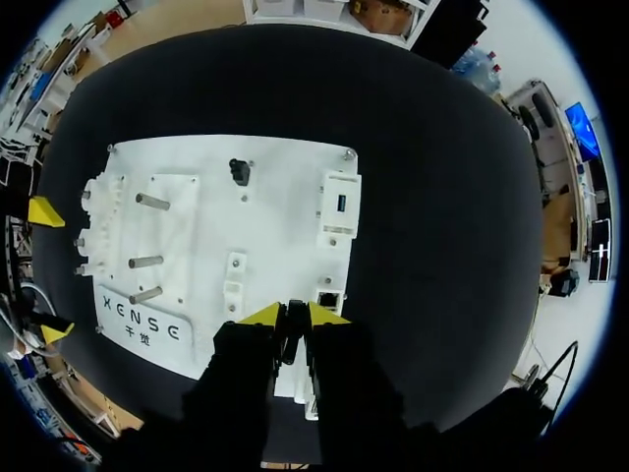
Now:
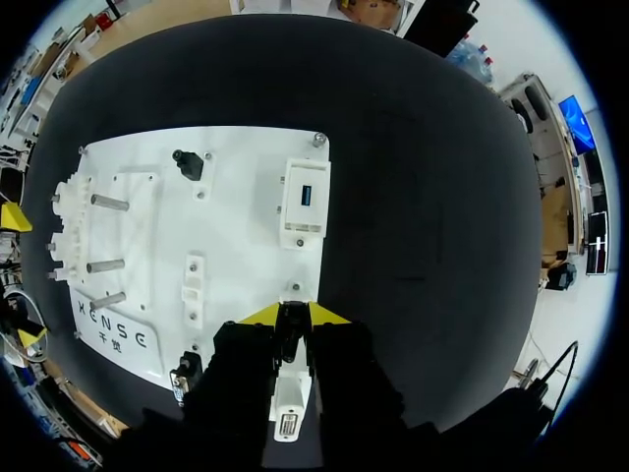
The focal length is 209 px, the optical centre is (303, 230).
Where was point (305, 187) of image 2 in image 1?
[340, 196]
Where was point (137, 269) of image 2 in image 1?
[176, 265]
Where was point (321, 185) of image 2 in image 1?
[354, 194]
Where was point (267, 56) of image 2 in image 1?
[298, 71]
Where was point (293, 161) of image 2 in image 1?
[330, 173]
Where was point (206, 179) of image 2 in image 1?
[251, 184]
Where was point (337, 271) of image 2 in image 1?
[363, 268]
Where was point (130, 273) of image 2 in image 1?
[168, 269]
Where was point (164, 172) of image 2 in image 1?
[207, 176]
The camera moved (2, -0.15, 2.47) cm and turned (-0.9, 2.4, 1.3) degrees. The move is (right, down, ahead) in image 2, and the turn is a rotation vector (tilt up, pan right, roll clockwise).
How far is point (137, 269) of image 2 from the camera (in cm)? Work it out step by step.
Same point in image 1: (176, 265)
Lens distortion: too large to triangulate
Estimated depth ≈ 13.2 cm
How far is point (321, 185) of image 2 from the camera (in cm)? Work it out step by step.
Same point in image 1: (354, 194)
Lens distortion: small
With the camera's turn undone = (354, 194) rotated by (0.9, -2.4, -1.3) degrees = (344, 190)
Shift in x = 344 - 321 = 23 px
Pixels from centre = 344 - 303 = 41 px
Depth = (focal length × move right - pixels from centre × move ahead) / shift = (209 × 2 - 41 × 2.47) / 23 = (418 - 101.27) / 23 = 316.73 / 23 = 13.8 cm
